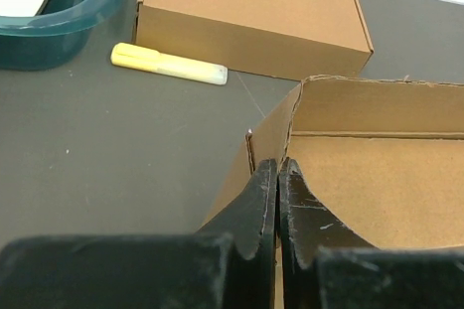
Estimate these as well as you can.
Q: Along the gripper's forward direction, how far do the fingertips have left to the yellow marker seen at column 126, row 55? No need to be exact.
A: about 21 cm
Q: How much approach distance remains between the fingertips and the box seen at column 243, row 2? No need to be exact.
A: about 28 cm
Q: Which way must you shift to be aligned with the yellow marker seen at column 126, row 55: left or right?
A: left
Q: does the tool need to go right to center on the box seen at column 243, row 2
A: no
